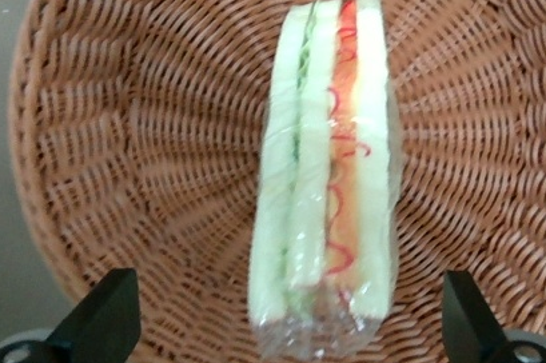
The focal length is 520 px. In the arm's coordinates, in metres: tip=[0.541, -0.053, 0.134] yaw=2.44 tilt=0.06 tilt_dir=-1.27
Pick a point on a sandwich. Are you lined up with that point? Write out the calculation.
Sandwich: pixel (323, 159)
Spot straight below the gripper: (298, 265)
Offset right in the picture ~ 0.007 m
Offset up in the picture ~ 0.030 m
Picture right, in the arm's axes = (cos(yaw), sin(yaw)) = (cos(2.44), sin(2.44)) = (-0.764, 0.645)
Picture up, in the arm's axes = (-sin(yaw), cos(yaw)) = (-0.645, -0.764)
Move = offset right * picture right + offset up * picture up = 0.007 * (-0.764, 0.645) + 0.030 * (-0.645, -0.764) = (-0.025, -0.018) m
Target = tip + move = (0.541, -0.053) + (-0.025, -0.018) = (0.516, -0.071) m
Length of the move = sqrt((-0.025)**2 + (-0.018)**2) = 0.031 m
Lined up (within 0.02 m)? 0.031 >= 0.02, so no
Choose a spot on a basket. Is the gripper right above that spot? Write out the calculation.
Basket: pixel (143, 52)
Spot straight below the gripper: (298, 265)
Offset right in the picture ~ -0.096 m
Offset up in the picture ~ 0.069 m
Picture right, in the arm's axes = (cos(yaw), sin(yaw)) = (cos(2.44), sin(2.44)) = (-0.764, 0.645)
Picture up, in the arm's axes = (-sin(yaw), cos(yaw)) = (-0.645, -0.764)
Move = offset right * picture right + offset up * picture up = -0.096 * (-0.764, 0.645) + 0.069 * (-0.645, -0.764) = (0.029, -0.115) m
Target = tip + move = (0.541, -0.053) + (0.029, -0.115) = (0.570, -0.168) m
Length of the move = sqrt(0.029**2 + (-0.115)**2) = 0.119 m
Lined up (within 0.02 m)? 0.119 >= 0.02, so no
